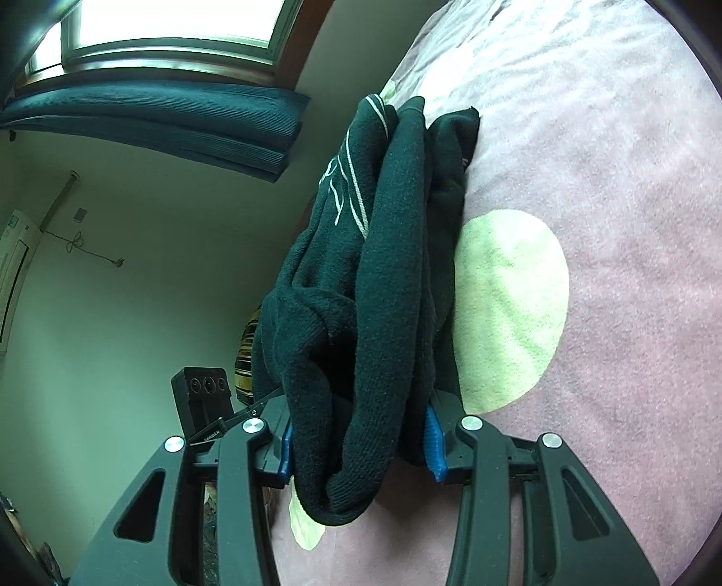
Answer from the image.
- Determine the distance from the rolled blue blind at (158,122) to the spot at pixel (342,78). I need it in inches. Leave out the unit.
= 21.9
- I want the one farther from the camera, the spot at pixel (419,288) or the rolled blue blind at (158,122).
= rolled blue blind at (158,122)
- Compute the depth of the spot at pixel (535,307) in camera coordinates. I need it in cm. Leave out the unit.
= 9.0
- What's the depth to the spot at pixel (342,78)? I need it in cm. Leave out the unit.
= 53.4
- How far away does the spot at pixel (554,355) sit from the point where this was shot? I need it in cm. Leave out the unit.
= 7.6
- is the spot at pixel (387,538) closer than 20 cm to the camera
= yes
